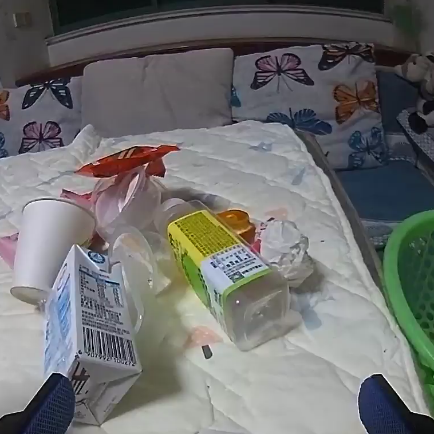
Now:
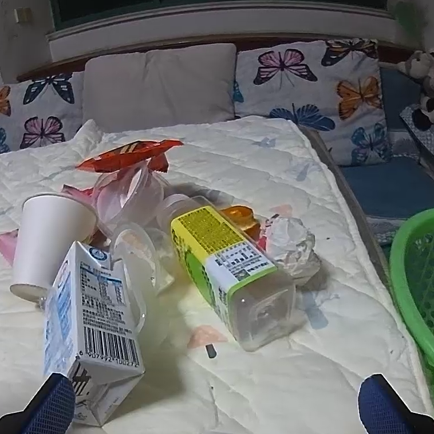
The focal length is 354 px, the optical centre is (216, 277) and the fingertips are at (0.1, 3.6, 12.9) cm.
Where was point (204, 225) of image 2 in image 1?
[200, 228]
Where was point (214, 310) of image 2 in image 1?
[210, 311]
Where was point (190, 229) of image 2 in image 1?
[187, 232]
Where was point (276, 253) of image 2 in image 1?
[271, 255]
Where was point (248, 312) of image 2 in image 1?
[243, 313]
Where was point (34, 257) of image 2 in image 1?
[34, 260]
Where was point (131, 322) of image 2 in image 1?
[129, 322]
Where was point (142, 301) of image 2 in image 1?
[139, 303]
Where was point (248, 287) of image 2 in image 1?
[242, 289]
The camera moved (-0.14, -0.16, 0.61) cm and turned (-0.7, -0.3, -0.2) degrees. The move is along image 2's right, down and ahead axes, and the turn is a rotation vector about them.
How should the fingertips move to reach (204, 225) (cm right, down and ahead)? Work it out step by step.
Same point in image 1: (200, 228)
Lens distortion: small
With the camera's turn undone = (200, 228) rotated by (0.7, 0.3, 0.2) degrees = (202, 224)
Parallax in x = 202 - 204 = -2 px, too small to triangulate
Estimated depth ~ 26.8 cm
Right of the camera = (x - centre x) * depth / focal length = (204 - 216) * 26.8 / 354 = -0.9 cm
Down from the camera = (y - centre y) * depth / focal length = (225 - 277) * 26.8 / 354 = -3.9 cm
Offset = (right, down, depth) - fingertips = (-0.9, -3.9, 26.8) - (0.1, 3.6, 12.9) = (-1.0, -7.5, 13.9) cm
Between the fingers? no
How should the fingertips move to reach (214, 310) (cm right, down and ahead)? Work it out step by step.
Same point in image 1: (210, 311)
Lens distortion: small
With the camera's turn undone = (210, 311) rotated by (0.7, 0.3, 0.2) degrees = (212, 307)
Parallax in y = 307 - 310 = -3 px, too small to triangulate
Estimated depth ~ 26.1 cm
Right of the camera = (x - centre x) * depth / focal length = (214 - 216) * 26.1 / 354 = -0.1 cm
Down from the camera = (y - centre y) * depth / focal length = (310 - 277) * 26.1 / 354 = 2.4 cm
Offset = (right, down, depth) - fingertips = (-0.1, 2.4, 26.1) - (0.1, 3.6, 12.9) = (-0.2, -1.2, 13.2) cm
Between the fingers? no
